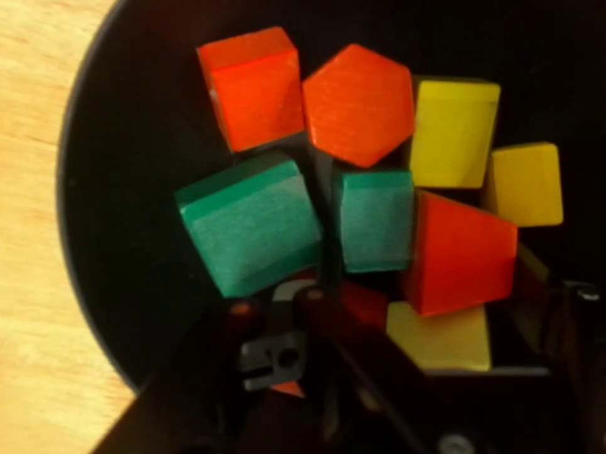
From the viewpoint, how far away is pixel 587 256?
0.465 ft

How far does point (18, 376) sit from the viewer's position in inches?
8.31

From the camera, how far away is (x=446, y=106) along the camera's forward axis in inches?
5.64

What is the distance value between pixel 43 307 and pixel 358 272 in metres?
0.134

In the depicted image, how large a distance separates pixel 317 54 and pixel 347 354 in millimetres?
115

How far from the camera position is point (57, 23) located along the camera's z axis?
178 mm

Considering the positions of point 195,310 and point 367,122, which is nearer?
point 367,122

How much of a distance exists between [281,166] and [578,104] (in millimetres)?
93

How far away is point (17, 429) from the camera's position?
217 mm

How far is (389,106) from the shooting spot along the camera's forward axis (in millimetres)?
142

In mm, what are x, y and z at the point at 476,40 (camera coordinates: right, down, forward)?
(57, -61, 148)

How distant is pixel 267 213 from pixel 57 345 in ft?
0.401

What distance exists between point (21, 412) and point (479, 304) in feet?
0.659

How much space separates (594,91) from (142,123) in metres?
0.134

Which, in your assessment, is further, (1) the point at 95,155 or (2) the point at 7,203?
(2) the point at 7,203

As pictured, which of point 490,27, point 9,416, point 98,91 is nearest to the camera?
point 98,91

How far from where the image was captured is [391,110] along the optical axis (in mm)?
143

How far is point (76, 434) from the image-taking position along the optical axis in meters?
0.217

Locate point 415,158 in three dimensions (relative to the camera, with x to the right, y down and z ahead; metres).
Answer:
(0.037, -0.022, 0.149)

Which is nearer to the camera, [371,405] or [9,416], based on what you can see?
[371,405]

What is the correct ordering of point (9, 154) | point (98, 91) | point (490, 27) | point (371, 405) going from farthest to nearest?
1. point (9, 154)
2. point (490, 27)
3. point (98, 91)
4. point (371, 405)

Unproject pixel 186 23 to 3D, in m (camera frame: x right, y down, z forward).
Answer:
(-0.034, -0.060, 0.141)

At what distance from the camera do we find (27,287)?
0.202 metres
